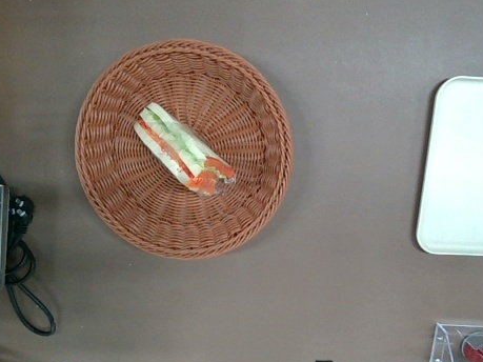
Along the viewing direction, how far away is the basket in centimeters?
58.4
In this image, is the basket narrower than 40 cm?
yes
